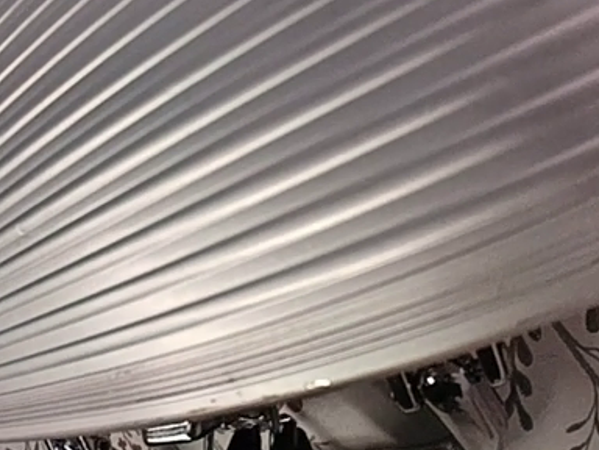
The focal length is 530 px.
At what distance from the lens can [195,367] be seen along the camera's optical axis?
0.186 ft

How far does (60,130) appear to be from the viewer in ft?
0.214

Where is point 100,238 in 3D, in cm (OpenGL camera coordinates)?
(-2.4, -0.2, -6.2)

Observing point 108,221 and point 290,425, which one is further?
point 290,425

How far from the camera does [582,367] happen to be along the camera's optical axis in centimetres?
9.4

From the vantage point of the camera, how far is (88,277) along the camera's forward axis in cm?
6.4

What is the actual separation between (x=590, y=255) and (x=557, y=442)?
0.077m

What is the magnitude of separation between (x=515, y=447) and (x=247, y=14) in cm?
9.8

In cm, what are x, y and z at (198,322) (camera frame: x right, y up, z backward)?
(-1.1, -1.1, -5.6)

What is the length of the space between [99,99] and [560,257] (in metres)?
0.054

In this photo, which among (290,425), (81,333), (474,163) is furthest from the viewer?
(290,425)

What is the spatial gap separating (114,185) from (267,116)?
0.022 m

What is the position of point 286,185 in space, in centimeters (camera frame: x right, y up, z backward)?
(-0.1, 0.4, -5.1)

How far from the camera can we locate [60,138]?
65 millimetres

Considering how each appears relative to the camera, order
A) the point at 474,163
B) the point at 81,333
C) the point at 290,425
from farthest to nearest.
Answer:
the point at 290,425
the point at 81,333
the point at 474,163

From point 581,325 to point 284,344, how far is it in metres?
0.071

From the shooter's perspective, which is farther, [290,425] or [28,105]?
[290,425]

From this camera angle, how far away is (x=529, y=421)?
0.099 m

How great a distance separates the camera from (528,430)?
9.9 cm

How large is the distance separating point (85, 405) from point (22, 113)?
4.2 cm

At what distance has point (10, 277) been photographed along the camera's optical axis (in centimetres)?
7.1

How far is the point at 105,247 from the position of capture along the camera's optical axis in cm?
6.2
